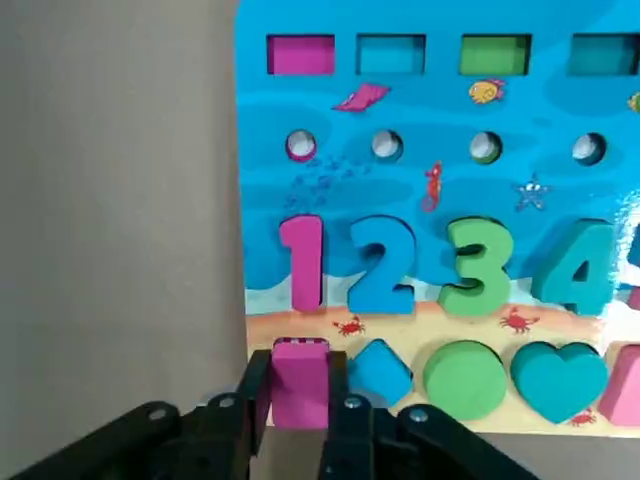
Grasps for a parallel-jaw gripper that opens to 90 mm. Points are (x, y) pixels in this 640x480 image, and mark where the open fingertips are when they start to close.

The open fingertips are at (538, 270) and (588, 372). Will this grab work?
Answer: No

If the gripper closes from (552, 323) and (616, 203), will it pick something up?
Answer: Yes

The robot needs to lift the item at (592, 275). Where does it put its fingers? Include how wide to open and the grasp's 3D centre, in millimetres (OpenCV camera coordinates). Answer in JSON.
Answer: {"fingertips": [[558, 212], [607, 321]], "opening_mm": 51, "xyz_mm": [103, 9, 152]}

